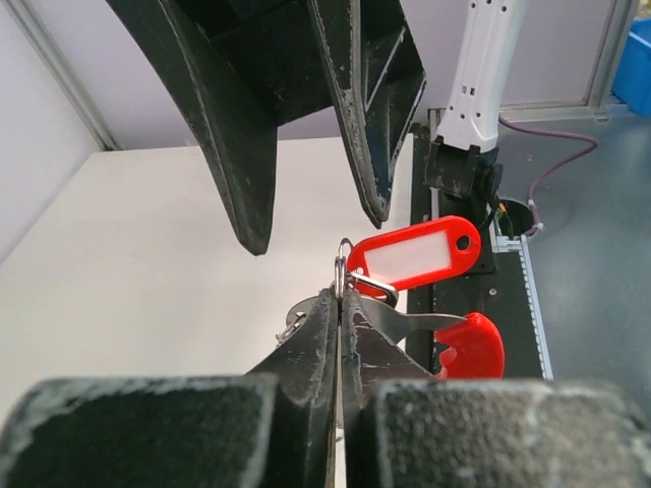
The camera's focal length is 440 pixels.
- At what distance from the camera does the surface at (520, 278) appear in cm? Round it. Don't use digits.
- Fifty-six centimetres
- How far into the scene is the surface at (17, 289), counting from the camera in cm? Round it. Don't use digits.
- Seventy-three centimetres
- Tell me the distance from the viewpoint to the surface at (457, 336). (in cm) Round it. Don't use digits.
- Sixteen centimetres
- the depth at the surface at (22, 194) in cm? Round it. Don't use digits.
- Eighty-three centimetres
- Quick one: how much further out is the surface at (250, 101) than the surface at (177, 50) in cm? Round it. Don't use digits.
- Three centimetres
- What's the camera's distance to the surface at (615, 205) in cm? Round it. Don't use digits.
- Sixty-one centimetres
